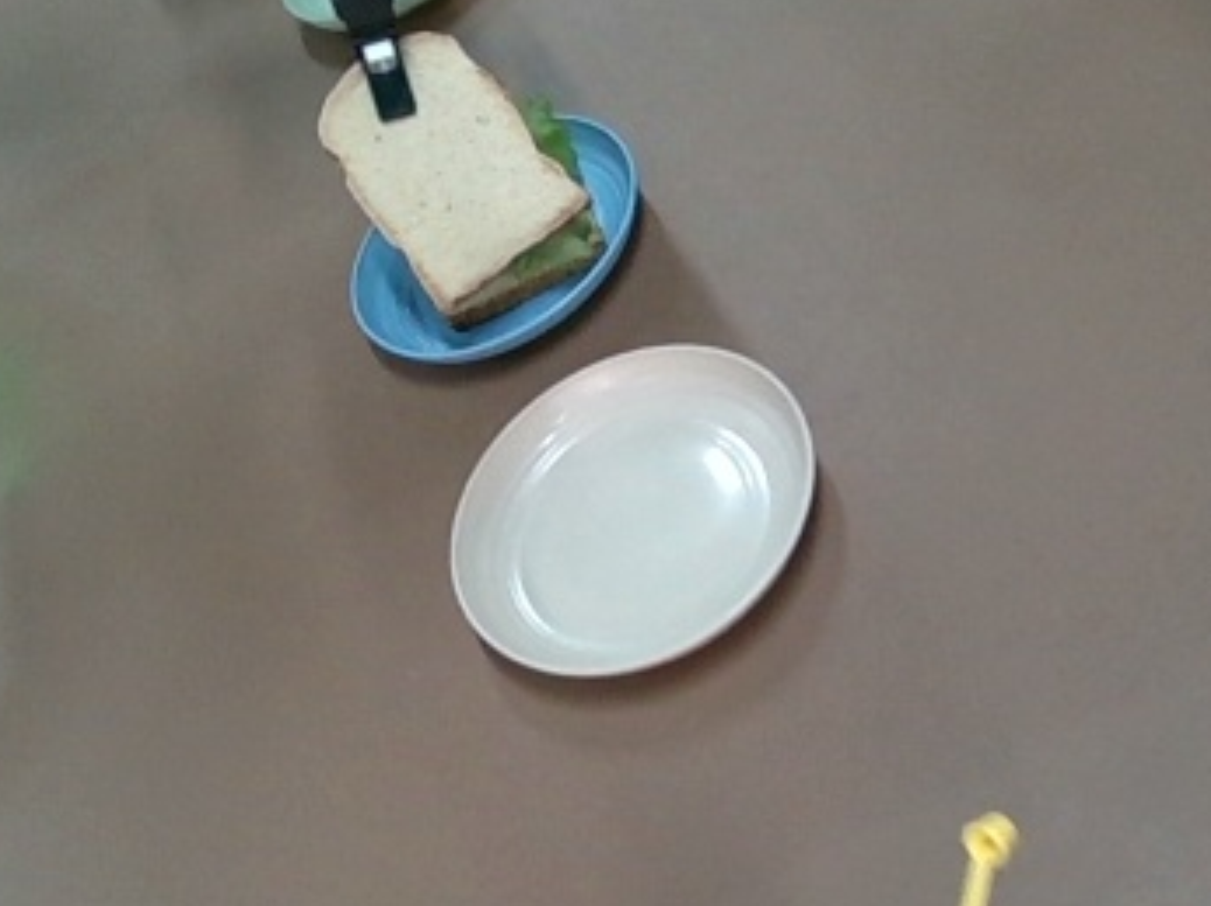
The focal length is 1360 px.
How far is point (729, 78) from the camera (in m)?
0.866
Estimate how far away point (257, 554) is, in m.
0.815
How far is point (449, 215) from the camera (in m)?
0.788
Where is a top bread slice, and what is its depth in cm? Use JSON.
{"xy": [453, 180], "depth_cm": 79.0}
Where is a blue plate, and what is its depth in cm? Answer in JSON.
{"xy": [397, 313], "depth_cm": 86.0}
